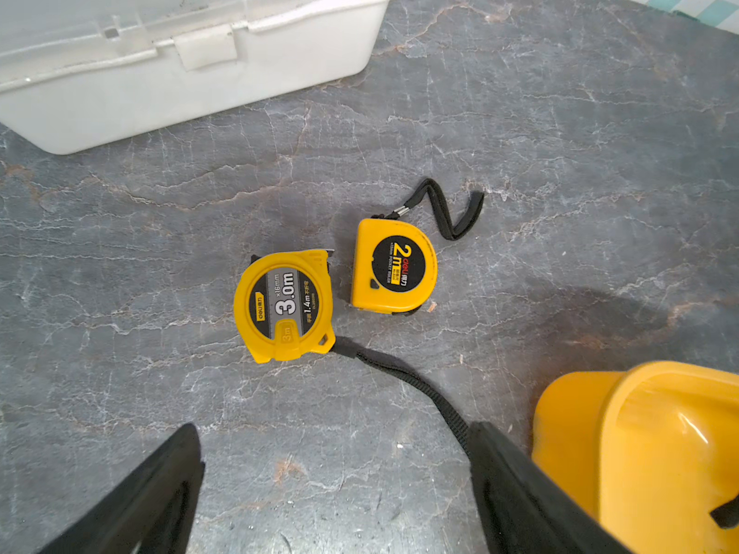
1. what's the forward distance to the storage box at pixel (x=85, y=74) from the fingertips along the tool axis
Roughly 5 inches ahead of the tips.
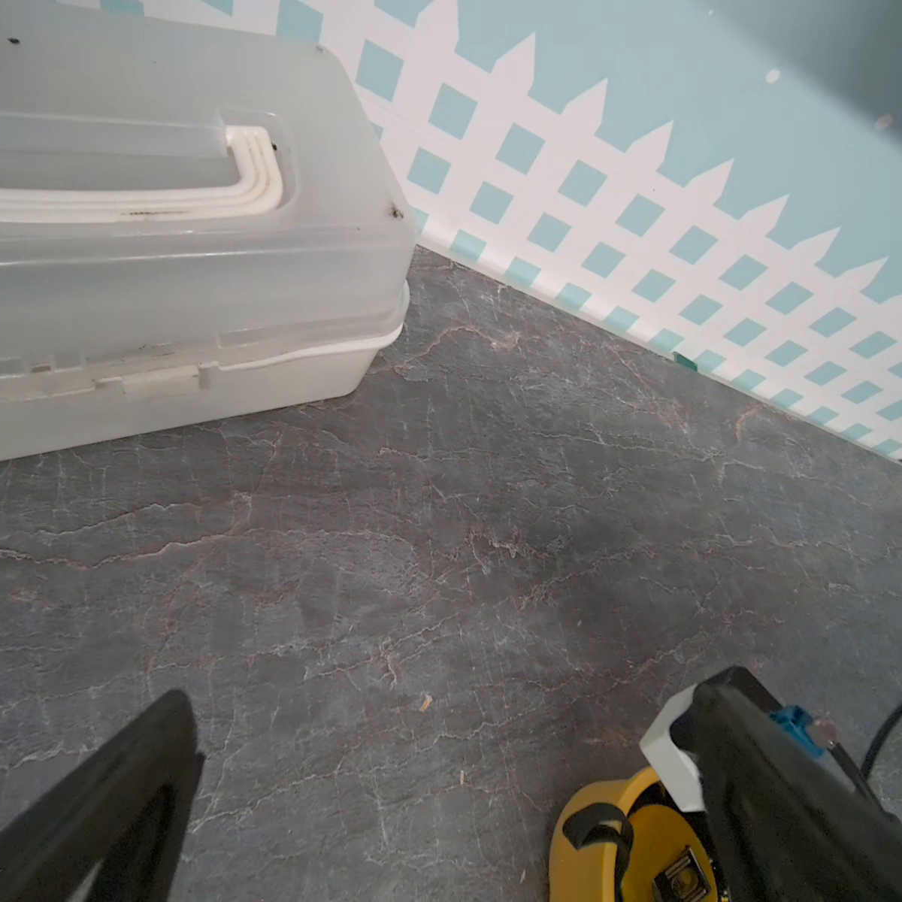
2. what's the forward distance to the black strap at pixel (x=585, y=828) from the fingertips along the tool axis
Roughly 3 inches ahead of the tips.
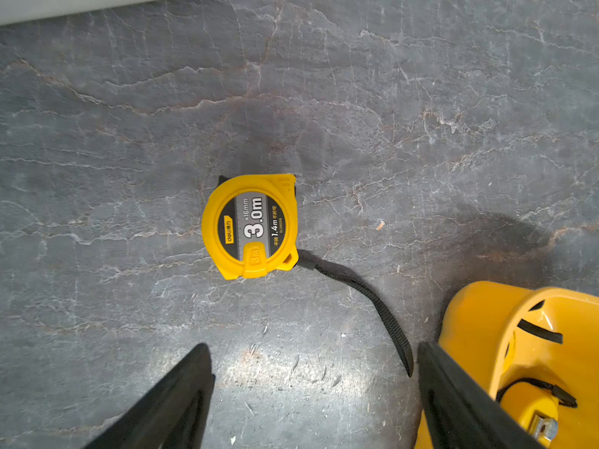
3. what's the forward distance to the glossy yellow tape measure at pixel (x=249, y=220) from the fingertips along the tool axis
Roughly 3 inches ahead of the tips.
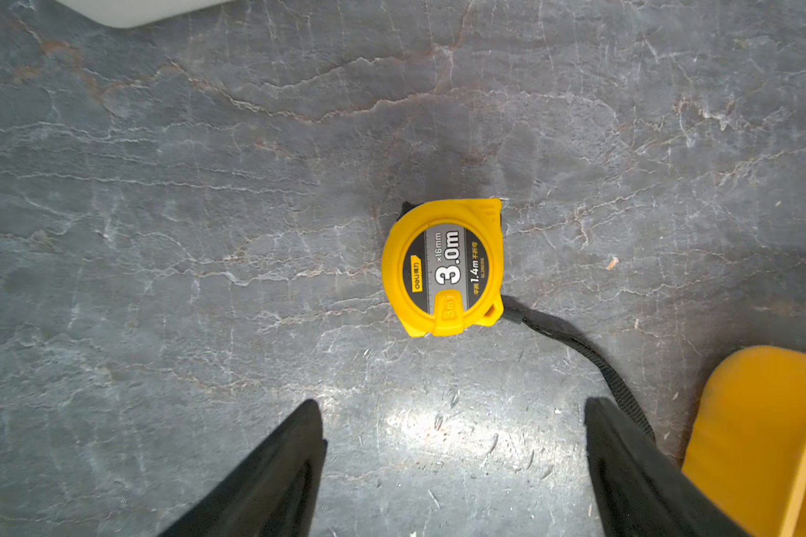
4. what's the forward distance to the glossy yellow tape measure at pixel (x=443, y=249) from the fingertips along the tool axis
Roughly 3 inches ahead of the tips.
